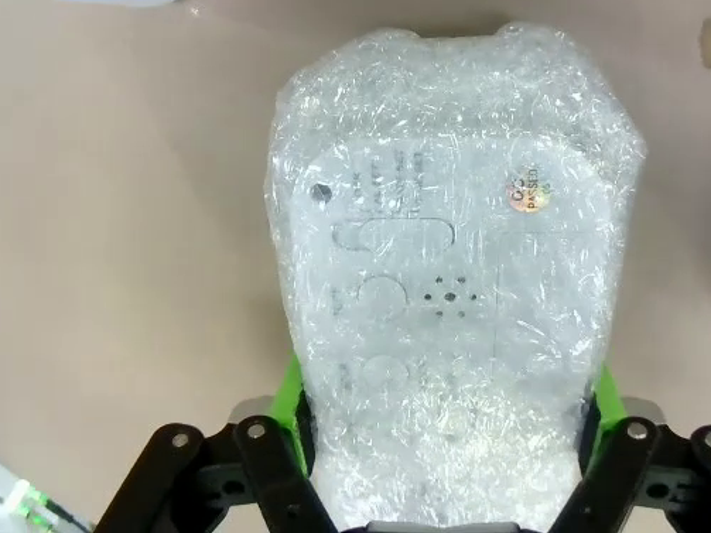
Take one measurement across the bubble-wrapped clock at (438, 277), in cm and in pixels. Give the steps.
True size ≈ 7.1 cm
Edge pixels: (280, 276), (618, 280)
Apparent size = √((618 − 280)² + (280 − 276)²) = 338 px
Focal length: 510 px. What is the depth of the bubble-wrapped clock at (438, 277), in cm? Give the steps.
Depth = focal length × true size ÷ apparent size = 510 × 7.1 ÷ 338 = 10.7 cm
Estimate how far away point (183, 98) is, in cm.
15.0
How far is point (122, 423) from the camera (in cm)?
19.9
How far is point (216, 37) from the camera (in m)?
0.144
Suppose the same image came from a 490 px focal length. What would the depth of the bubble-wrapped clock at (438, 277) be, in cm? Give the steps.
Depth = focal length × true size ÷ apparent size = 490 × 7.1 ÷ 338 = 10.3 cm
